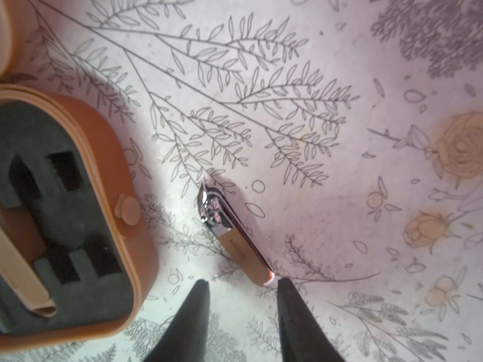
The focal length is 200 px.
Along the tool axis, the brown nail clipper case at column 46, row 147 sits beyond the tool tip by 1.6 cm.
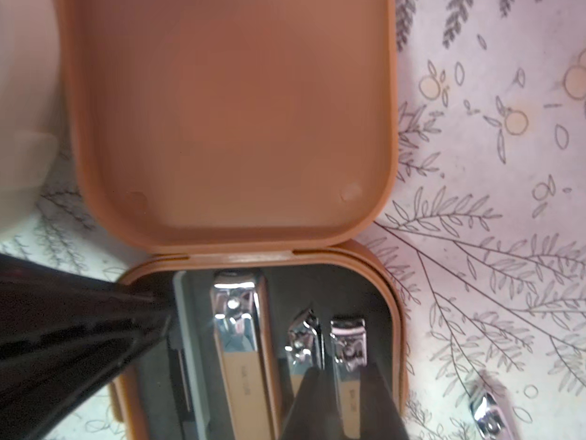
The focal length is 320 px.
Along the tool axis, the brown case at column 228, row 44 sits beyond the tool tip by 5.9 cm.
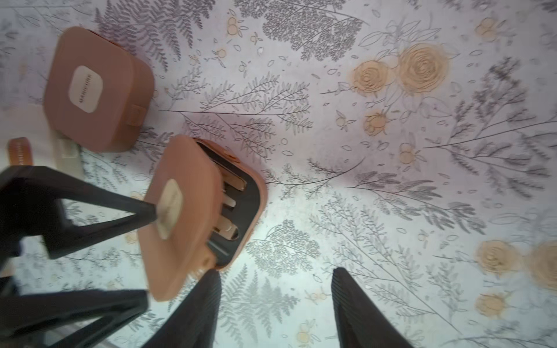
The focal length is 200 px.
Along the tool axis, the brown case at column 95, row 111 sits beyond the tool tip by 14.7 cm.
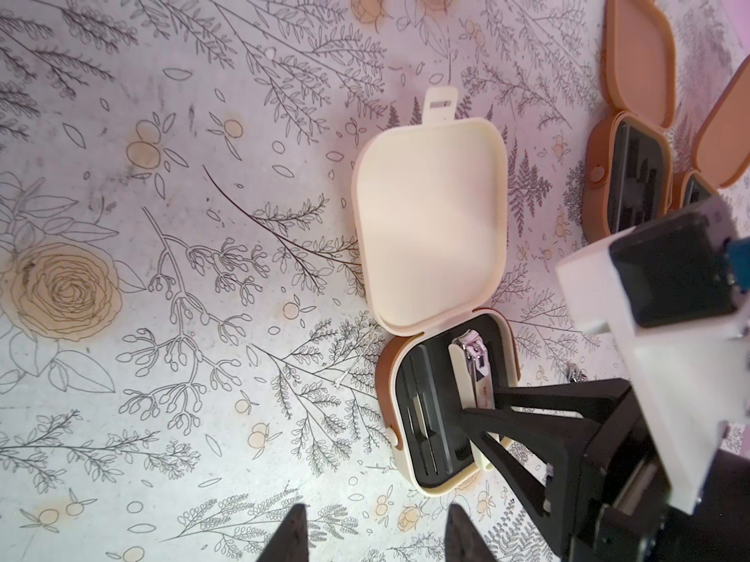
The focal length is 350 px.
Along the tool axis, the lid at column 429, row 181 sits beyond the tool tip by 14.9 cm.
